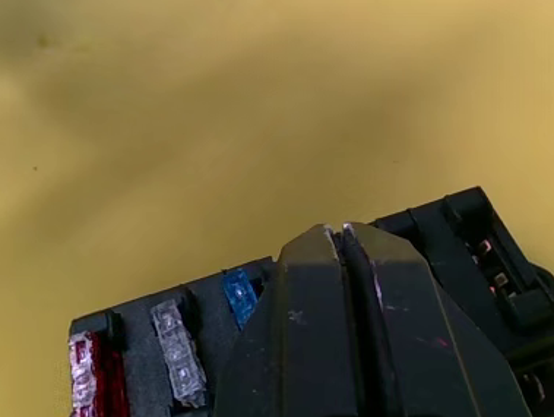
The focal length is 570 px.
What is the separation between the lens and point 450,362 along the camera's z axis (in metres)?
0.064

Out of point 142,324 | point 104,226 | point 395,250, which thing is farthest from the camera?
point 104,226

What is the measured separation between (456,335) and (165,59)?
160 mm

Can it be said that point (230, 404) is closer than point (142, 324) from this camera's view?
Yes

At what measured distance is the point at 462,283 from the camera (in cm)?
11.4

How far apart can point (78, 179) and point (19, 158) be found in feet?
0.080

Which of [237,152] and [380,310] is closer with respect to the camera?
[380,310]

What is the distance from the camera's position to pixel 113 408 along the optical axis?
104 mm

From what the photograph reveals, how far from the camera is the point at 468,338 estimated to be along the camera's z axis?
6.9 cm

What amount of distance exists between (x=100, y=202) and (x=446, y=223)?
0.100m

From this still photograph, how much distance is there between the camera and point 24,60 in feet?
0.692

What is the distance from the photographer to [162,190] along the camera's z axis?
168 mm

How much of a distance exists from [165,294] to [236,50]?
0.353 feet

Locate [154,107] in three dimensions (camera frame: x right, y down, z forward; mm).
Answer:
(-40, -33, 188)

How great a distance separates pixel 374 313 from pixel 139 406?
0.057 metres

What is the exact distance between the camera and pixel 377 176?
0.528 feet

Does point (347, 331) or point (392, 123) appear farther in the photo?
point (392, 123)

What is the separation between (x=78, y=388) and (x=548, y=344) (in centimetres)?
8.7

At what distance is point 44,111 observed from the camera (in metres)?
0.194

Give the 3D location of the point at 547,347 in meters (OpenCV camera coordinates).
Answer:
(0.050, 0.026, 0.107)

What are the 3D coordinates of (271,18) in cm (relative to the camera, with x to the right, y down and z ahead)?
(-0.2, -6.8, 20.5)

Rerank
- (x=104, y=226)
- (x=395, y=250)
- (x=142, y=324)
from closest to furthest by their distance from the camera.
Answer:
(x=395, y=250), (x=142, y=324), (x=104, y=226)

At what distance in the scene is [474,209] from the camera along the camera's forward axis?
0.384 feet
